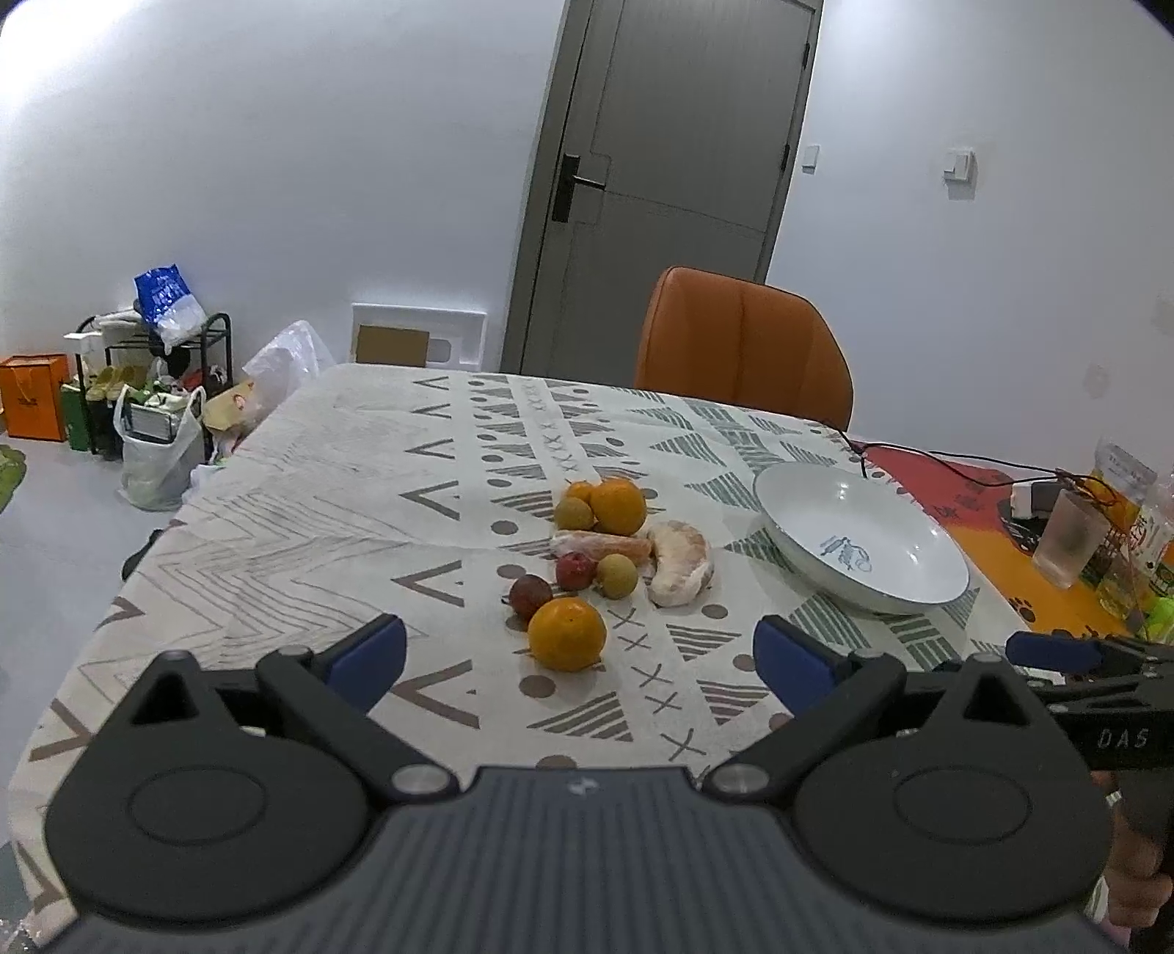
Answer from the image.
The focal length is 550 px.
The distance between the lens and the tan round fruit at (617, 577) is 33.0cm.
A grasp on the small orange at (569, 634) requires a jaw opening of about 4.0cm.
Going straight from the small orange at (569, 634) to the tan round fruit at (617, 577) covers 7.3cm.
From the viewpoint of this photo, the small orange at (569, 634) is 26.5cm away.
